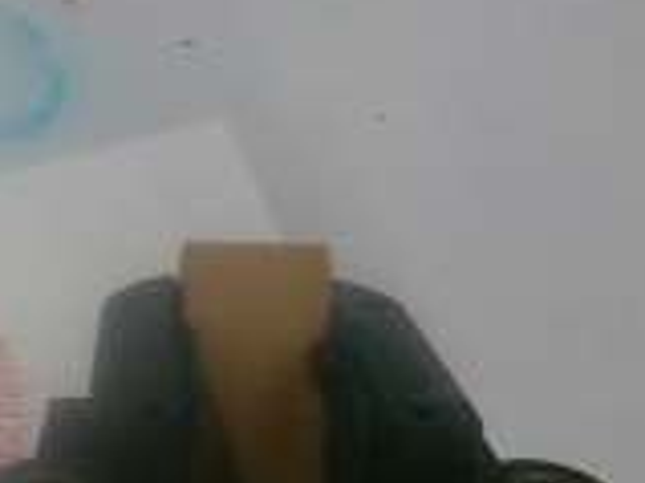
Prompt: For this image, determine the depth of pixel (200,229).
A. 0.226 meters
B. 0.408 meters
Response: A

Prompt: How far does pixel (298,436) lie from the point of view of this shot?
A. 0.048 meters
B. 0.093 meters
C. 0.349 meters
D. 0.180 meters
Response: B

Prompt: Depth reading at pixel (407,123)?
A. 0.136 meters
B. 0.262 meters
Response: B

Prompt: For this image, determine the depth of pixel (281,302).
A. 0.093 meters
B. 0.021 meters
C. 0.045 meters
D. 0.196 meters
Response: A

